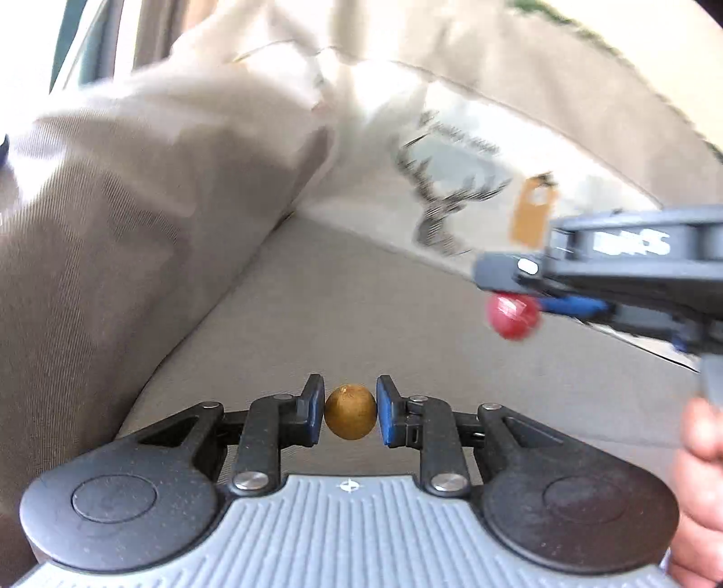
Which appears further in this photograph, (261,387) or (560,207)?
(560,207)

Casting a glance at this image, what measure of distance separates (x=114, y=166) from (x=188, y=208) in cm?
5.3

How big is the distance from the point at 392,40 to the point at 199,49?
0.293 m

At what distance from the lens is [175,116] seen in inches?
6.35

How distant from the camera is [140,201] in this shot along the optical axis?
130 millimetres

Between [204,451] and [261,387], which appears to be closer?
[204,451]

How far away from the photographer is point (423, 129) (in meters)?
0.449

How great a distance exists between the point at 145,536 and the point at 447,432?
0.247 feet

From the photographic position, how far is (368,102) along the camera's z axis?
0.428m

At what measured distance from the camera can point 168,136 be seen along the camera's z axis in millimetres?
148

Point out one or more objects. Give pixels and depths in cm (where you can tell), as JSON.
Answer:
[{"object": "small brown fruit", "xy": [350, 413], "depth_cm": 12.6}, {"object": "red fruit", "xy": [513, 315]}]

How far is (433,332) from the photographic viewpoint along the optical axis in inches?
12.82

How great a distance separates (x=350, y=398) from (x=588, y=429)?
307mm

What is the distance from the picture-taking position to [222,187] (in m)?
0.195

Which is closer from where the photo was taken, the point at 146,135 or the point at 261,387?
the point at 146,135

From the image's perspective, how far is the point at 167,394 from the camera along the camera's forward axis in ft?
0.573

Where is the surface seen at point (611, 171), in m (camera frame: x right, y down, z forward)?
(0.442, -0.224, 0.422)

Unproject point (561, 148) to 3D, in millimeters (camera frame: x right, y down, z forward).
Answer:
(333, -246, 424)
